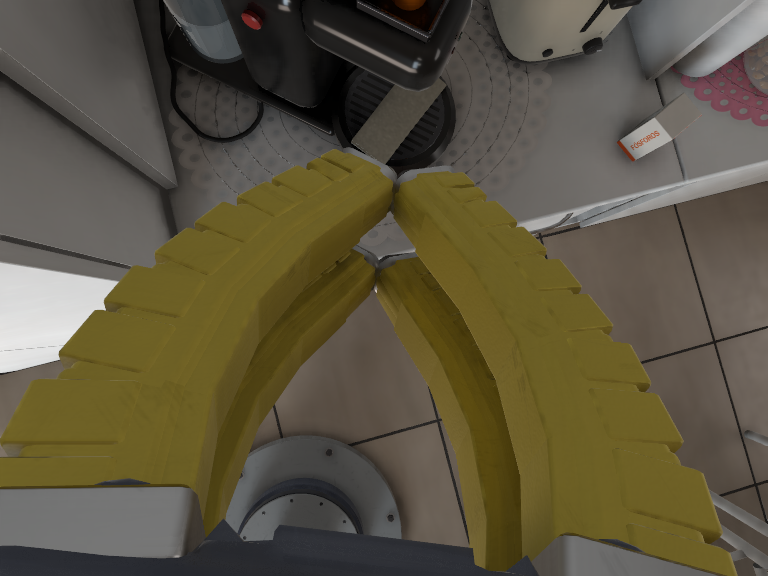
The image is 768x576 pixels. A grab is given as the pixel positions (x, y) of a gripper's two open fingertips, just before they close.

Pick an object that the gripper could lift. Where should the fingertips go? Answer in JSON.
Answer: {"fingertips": [[646, 108], [675, 143]]}

